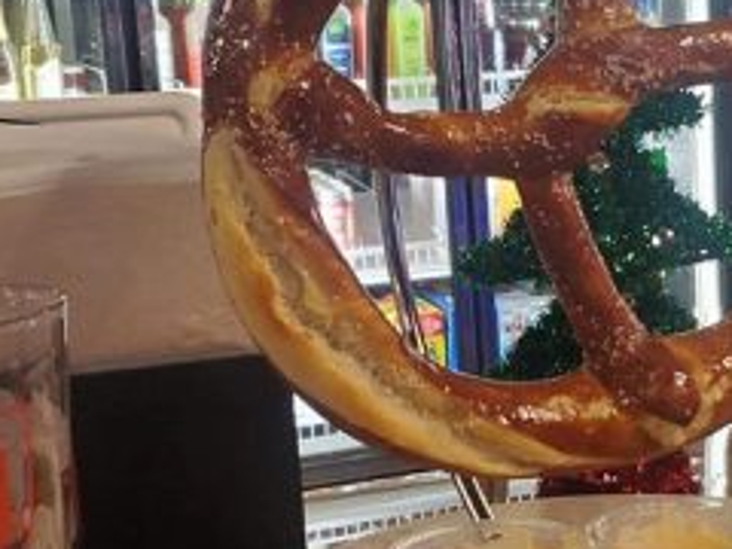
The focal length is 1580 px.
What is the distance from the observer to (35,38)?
3183mm

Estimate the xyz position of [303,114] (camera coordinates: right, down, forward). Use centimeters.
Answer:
(-3, -8, 78)

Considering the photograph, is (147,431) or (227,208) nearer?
(227,208)

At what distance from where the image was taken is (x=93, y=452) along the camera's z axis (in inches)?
35.9

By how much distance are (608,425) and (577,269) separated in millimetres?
85

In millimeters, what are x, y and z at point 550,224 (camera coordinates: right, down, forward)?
(96, -26, 822)

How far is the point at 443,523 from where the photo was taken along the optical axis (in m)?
0.90

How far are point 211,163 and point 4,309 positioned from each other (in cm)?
12

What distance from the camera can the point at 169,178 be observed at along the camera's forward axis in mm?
971

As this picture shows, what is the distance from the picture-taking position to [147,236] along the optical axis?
0.95 m

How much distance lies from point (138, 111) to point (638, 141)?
0.35m

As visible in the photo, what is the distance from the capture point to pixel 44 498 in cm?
68

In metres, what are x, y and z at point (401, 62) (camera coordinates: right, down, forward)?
(0.08, -0.43, 3.29)

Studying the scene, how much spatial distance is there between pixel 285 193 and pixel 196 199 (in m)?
0.21

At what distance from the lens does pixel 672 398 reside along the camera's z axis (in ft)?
2.60

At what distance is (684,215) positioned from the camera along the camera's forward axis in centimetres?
108

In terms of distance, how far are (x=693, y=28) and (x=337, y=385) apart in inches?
10.5

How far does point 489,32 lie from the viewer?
10.9 feet

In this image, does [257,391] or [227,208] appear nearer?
[227,208]

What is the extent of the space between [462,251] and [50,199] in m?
0.33
